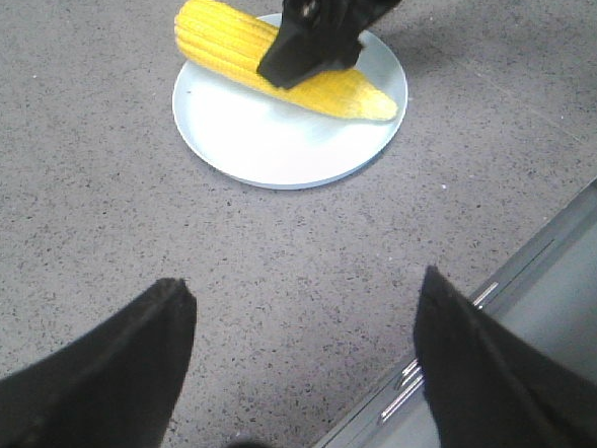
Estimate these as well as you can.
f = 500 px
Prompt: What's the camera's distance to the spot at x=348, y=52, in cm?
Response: Estimated at 32.1 centimetres.

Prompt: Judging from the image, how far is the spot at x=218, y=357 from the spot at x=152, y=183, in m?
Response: Looks like 0.142 metres.

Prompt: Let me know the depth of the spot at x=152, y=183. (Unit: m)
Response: 0.370 metres.

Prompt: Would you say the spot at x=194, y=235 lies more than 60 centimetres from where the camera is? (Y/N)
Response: N

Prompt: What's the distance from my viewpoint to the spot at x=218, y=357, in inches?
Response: Estimated at 11.9 inches.

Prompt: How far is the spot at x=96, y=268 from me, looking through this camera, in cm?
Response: The spot at x=96, y=268 sits about 33.7 centimetres away.

